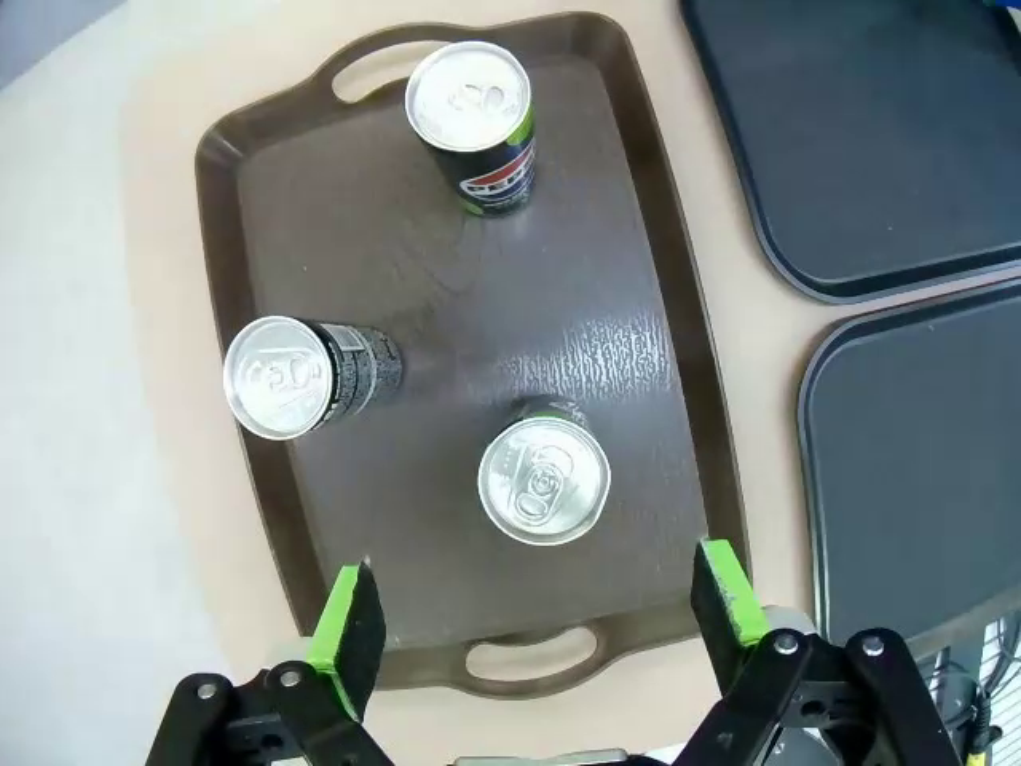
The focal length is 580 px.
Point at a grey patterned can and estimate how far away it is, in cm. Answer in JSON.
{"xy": [544, 471], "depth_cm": 22.1}
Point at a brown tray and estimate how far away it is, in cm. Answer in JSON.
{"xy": [568, 296], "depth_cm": 33.5}
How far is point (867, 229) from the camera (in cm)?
32.0
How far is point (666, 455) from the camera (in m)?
0.338
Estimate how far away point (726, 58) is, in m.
0.317
